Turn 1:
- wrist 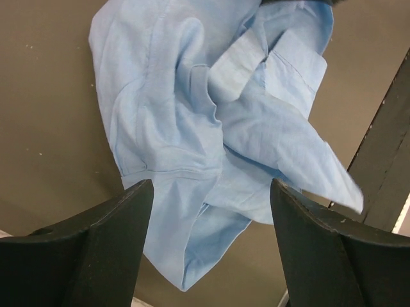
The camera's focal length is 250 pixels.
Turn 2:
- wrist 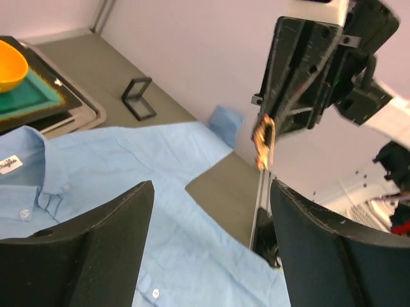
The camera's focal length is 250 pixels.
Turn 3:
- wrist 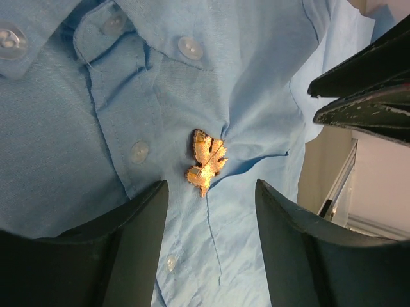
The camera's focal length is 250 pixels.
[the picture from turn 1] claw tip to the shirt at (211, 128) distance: 113 millimeters
